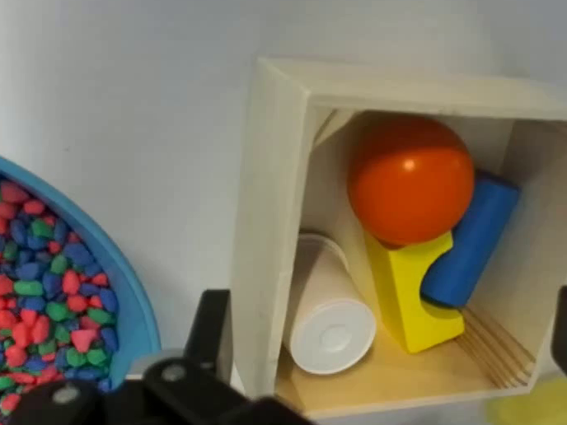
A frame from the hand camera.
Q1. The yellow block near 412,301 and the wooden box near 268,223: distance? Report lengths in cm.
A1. 8.5 cm

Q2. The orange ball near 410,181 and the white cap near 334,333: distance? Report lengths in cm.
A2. 6.7 cm

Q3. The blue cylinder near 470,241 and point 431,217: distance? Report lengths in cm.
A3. 3.6 cm

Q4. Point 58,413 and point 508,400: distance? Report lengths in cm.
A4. 31.3 cm

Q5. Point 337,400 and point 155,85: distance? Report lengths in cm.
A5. 14.5 cm

